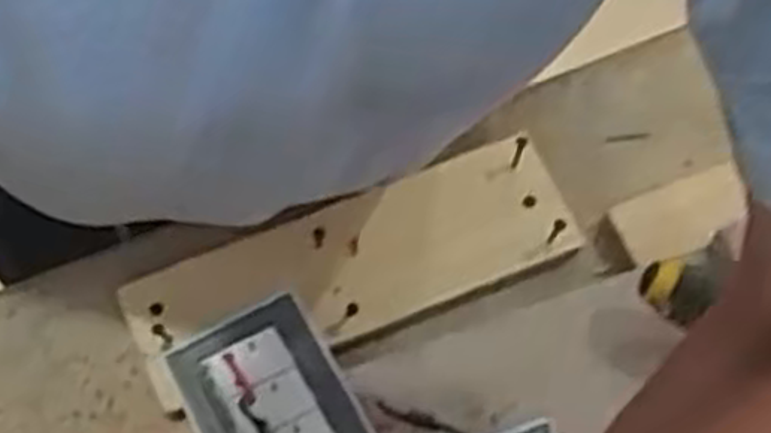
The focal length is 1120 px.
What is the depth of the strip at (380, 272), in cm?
63.0
